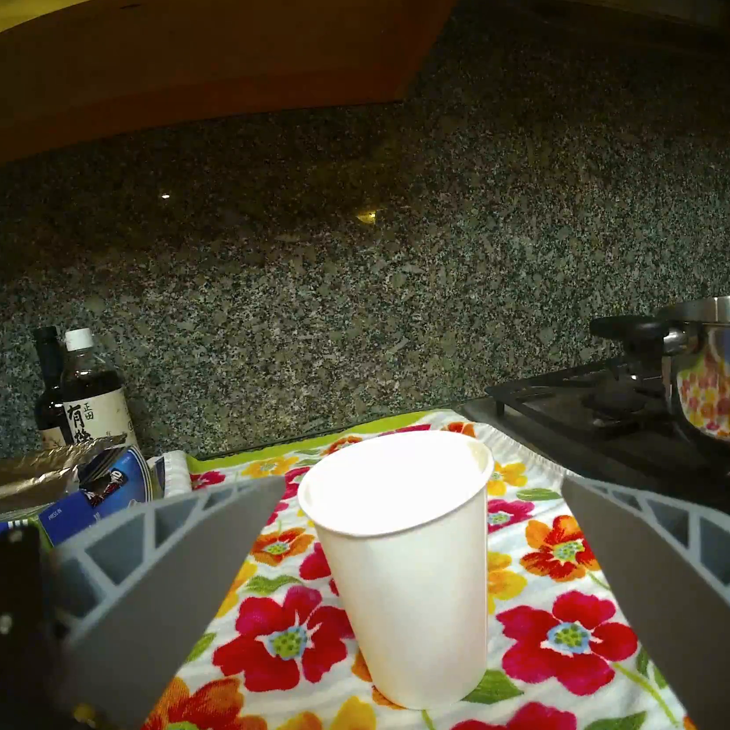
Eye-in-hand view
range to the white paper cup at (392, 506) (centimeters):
21
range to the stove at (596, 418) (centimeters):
45
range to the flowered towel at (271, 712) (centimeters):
18
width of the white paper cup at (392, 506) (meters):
0.06
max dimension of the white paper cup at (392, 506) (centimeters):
12
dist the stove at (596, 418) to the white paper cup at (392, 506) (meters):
0.32
